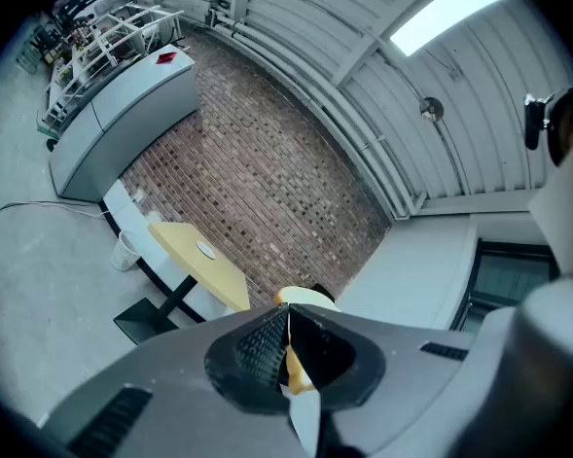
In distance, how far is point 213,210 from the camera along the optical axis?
1.33m

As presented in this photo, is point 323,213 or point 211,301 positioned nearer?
point 211,301

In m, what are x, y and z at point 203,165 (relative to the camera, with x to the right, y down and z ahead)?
(-0.831, -0.635, 1.301)

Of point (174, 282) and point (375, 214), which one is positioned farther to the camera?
point (375, 214)

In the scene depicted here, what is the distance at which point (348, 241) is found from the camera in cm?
173.6

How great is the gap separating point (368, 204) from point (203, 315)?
93.69 inches

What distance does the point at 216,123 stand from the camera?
1322 millimetres

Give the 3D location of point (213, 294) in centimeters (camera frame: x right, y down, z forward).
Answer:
(-32.8, 29.3, 59.1)

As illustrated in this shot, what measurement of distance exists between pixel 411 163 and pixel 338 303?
2.04 meters

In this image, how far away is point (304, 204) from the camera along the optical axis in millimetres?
1577

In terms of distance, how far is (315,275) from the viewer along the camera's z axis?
1.61 meters

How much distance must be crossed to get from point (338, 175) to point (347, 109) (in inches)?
30.51

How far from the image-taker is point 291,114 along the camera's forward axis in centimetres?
155.9

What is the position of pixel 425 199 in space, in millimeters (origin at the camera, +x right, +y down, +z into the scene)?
(2058, -436, 1661)

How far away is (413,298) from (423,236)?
86.8 cm

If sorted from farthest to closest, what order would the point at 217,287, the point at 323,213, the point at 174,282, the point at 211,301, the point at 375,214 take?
1. the point at 375,214
2. the point at 323,213
3. the point at 211,301
4. the point at 174,282
5. the point at 217,287

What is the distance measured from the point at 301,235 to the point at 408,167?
5.634ft

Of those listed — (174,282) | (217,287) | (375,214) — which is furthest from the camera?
(375,214)

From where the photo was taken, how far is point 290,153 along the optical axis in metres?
1.54

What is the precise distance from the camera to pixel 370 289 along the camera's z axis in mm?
1501

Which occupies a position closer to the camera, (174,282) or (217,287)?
(217,287)

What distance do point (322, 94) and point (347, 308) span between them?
2.51m

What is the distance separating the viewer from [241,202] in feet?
4.60
